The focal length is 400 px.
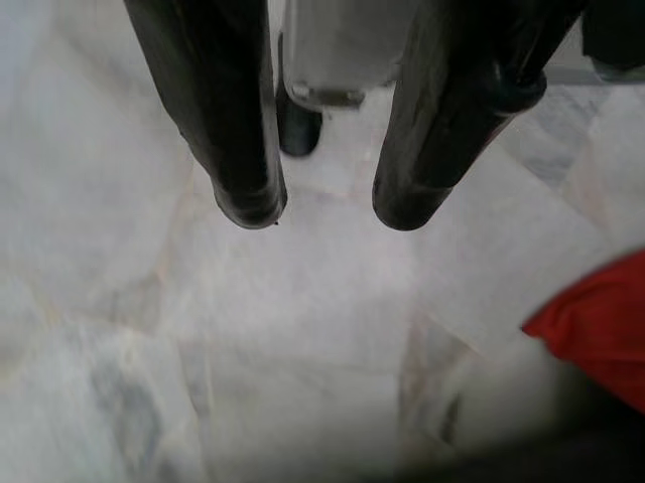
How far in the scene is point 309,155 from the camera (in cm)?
61.2

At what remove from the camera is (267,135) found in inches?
2.70

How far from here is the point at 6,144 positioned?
57.2cm

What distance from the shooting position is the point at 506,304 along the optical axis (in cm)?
67.4

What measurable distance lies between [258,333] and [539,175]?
0.526m

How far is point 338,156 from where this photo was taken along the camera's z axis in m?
0.615

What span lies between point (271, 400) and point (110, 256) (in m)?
0.345

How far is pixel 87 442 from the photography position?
0.640m

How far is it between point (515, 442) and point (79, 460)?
77.6 centimetres

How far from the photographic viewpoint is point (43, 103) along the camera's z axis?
1.865ft

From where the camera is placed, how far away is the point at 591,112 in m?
0.646

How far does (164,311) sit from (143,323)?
0.038 metres

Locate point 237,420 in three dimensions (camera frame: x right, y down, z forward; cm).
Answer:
(-14.6, 30.1, 65.7)

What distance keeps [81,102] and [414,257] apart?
1.817 ft

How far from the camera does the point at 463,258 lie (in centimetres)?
65.3

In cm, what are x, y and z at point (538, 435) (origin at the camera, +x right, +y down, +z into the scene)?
(41.5, 38.3, 76.9)

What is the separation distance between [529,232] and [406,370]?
0.309 meters

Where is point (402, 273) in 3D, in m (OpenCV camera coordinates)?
(0.125, 0.056, 0.647)
